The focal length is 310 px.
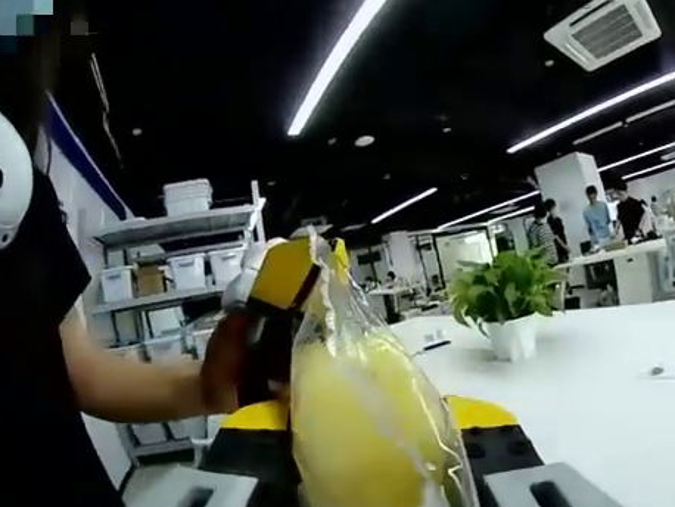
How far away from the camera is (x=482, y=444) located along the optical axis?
6.7 cm

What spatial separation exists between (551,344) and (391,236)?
500.4 centimetres

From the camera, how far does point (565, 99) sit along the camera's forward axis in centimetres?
265.7

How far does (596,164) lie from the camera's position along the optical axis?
4308 millimetres

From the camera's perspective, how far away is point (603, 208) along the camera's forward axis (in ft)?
10.154

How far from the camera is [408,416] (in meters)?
0.073

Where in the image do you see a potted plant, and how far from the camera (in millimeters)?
(504, 302), 741 millimeters

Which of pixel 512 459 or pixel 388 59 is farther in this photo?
pixel 388 59

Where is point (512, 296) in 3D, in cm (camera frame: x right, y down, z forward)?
(44.8, 11.1, 70.5)

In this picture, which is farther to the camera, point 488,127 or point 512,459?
point 488,127

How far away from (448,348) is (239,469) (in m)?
1.140

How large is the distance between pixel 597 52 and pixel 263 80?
9.361 feet

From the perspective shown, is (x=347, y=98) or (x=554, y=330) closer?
(x=554, y=330)

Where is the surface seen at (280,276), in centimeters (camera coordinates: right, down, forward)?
(-2.5, 1.0, 13.7)

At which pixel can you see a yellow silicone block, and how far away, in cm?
(354,439), 6.9 cm

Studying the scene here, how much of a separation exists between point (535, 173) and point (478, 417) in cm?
623.8

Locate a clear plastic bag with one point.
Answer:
(391, 491)

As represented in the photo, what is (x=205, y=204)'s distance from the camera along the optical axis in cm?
231.6

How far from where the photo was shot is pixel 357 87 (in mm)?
2674

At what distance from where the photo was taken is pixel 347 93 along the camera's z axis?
2755 mm
